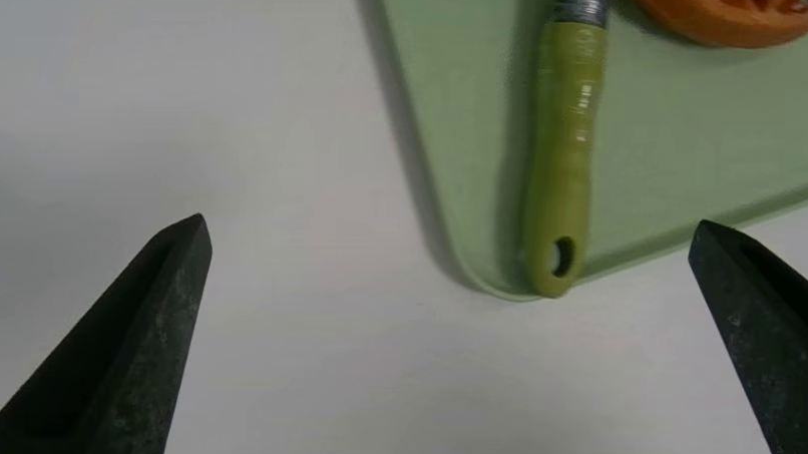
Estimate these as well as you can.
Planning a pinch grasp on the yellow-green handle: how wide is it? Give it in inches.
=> 0.9 in
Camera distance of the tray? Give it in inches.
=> 12.4 in
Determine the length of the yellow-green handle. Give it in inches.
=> 4.5 in
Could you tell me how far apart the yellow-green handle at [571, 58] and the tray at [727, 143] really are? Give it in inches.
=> 4.2 in
